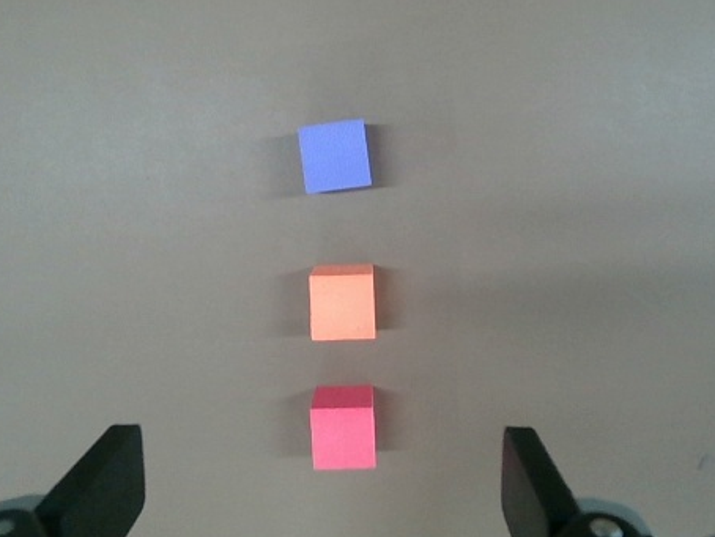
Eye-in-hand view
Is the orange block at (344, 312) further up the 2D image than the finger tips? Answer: Yes.
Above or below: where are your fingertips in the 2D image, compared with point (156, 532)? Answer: In the 2D image, the fingertips are above point (156, 532).
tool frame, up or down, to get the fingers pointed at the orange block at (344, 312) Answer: Shift down.
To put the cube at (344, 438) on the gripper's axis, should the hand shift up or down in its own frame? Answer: The gripper should go down.
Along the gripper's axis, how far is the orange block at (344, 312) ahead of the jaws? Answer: About 0.402 metres, forward only.
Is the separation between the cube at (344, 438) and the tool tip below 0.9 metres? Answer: Yes
